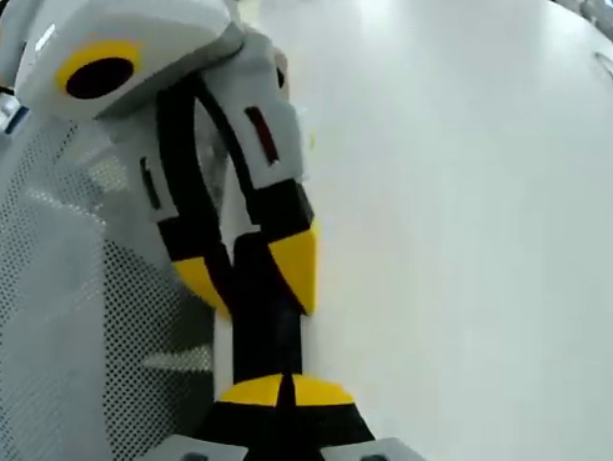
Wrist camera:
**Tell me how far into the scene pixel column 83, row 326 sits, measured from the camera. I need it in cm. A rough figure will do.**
About 13 cm.

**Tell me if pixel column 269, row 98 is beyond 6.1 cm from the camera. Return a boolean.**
True

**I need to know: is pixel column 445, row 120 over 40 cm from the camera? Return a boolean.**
False

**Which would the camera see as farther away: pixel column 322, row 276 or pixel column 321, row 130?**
Pixel column 321, row 130.

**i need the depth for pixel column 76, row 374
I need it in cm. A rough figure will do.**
About 11 cm.

